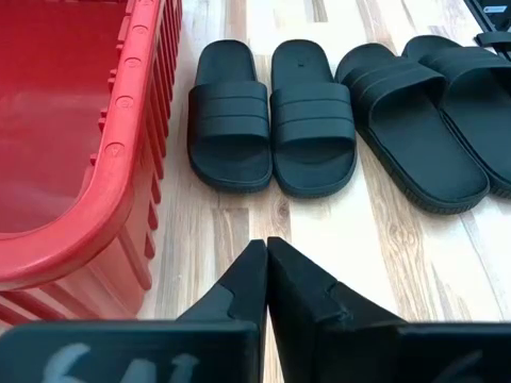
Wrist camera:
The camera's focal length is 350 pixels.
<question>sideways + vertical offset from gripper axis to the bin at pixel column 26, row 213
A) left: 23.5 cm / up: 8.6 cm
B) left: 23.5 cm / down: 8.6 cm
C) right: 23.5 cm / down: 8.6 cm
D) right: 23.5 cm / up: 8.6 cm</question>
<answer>B</answer>
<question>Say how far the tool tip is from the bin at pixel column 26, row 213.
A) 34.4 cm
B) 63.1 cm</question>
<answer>A</answer>
